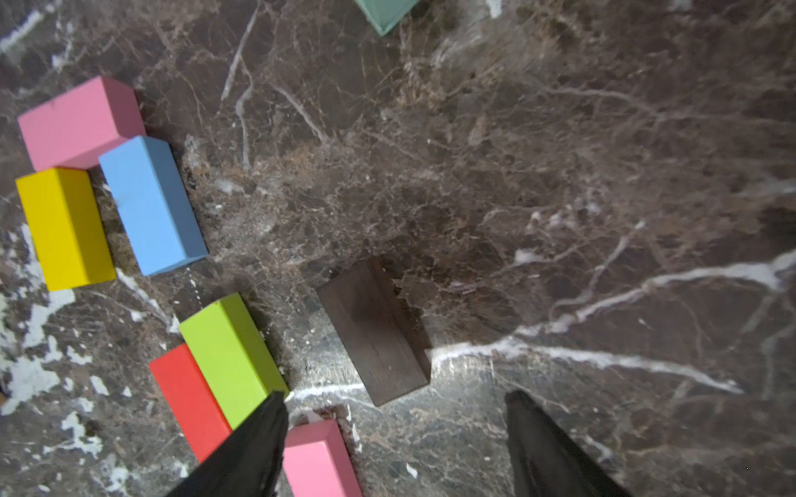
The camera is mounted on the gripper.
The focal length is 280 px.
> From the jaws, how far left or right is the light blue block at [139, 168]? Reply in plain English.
Just about 0.126m to the left.
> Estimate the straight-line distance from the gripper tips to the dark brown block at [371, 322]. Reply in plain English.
Approximately 0.039m.
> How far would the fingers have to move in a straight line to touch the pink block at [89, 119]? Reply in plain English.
I'd put it at 0.194m.
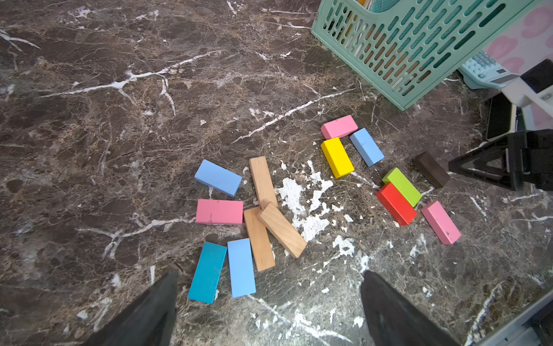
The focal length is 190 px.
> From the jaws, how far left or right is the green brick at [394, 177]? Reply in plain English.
Just about 0.210m to the right.
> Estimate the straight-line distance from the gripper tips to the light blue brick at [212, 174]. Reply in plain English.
Approximately 0.202m.
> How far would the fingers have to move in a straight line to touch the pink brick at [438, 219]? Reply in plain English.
I'd put it at 0.353m.
